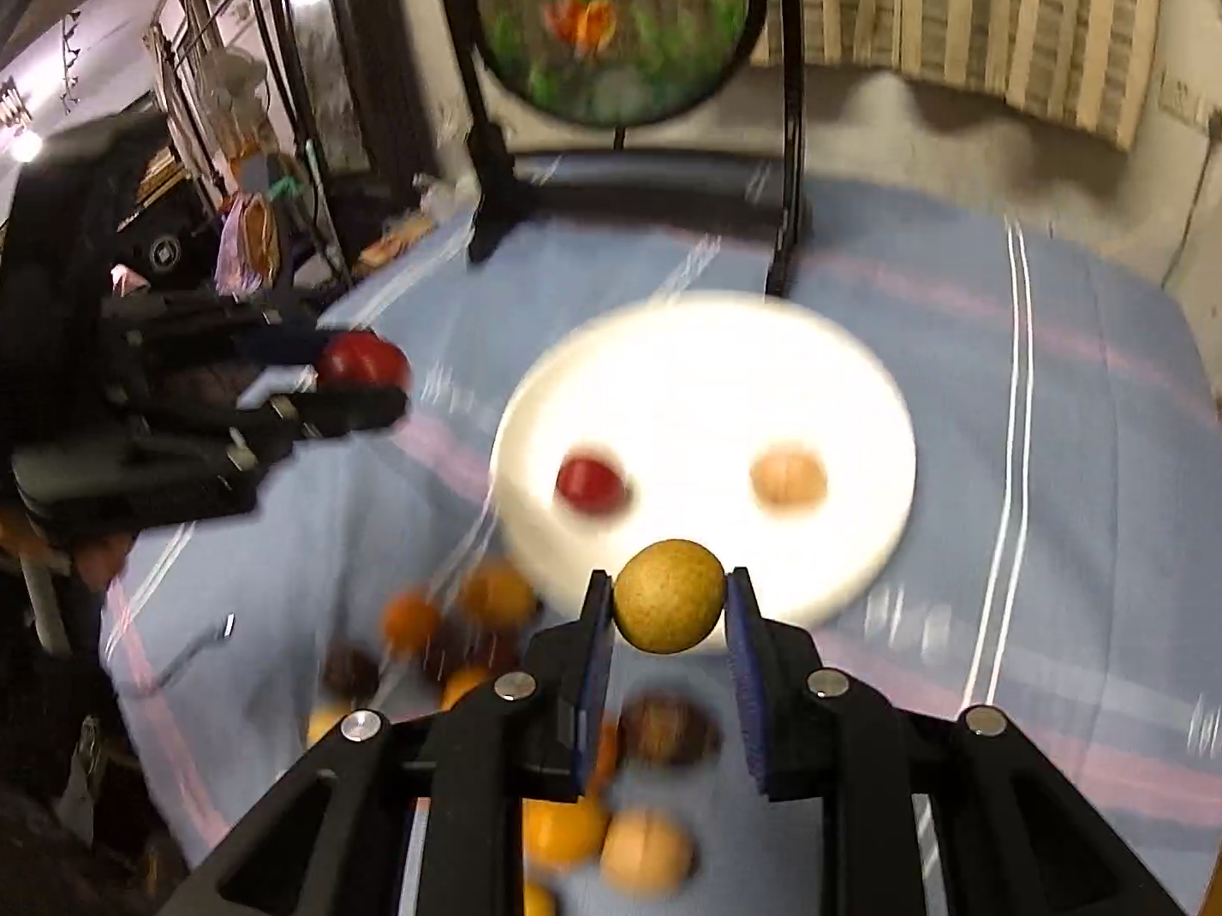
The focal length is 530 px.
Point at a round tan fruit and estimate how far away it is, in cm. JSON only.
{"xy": [670, 595], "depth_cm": 10.4}
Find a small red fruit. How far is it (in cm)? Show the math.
Pixel: (591, 482)
Endpoints: (558, 473), (631, 497)
Size in the image = sqrt((631 - 558)^2 + (497 - 473)^2) = 77 px
Actual size: about 4.3 cm
Distance from the camera = focal length * actual size / size in the image = 530 * 4.3 / 77 = 29.6 cm
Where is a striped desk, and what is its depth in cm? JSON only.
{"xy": [1065, 492], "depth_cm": 27.0}
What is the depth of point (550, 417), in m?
0.35
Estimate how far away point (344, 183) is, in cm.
137.8
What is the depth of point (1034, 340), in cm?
34.9
